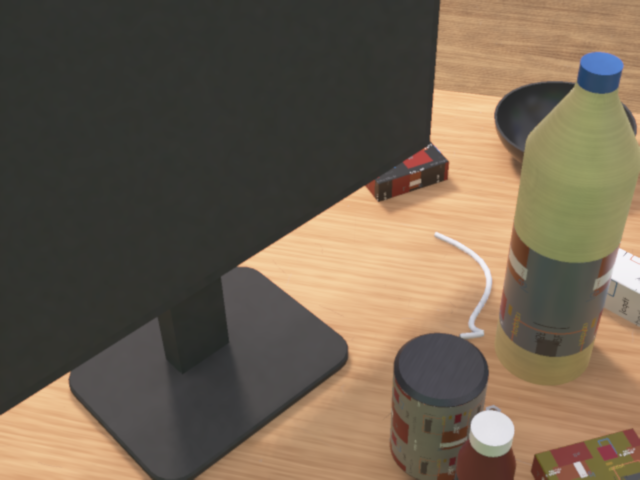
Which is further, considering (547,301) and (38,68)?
(547,301)

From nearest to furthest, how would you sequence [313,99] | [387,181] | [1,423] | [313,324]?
[313,99]
[1,423]
[313,324]
[387,181]

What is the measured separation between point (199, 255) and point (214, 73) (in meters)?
0.163

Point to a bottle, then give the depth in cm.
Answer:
[567, 228], 73.7 cm

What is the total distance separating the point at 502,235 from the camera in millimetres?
1012

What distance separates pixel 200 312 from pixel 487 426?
288 mm

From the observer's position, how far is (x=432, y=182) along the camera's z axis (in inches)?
42.18

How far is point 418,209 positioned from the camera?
1045mm

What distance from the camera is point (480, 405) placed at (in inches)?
29.24

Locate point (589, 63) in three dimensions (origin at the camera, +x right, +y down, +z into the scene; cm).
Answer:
(19.3, -12.6, 68.6)

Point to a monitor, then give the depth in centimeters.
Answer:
(183, 196), 73.8 centimeters

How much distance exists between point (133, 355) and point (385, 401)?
0.775 feet

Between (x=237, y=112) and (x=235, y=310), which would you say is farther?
(x=235, y=310)

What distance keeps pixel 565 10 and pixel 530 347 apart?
2.012 metres

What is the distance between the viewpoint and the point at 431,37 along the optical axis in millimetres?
860

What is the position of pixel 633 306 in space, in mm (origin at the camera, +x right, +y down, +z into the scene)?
(296, 63, 905)

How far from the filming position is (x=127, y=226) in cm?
71.1

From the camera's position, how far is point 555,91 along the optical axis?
1.139 meters

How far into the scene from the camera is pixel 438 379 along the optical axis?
2.407 feet
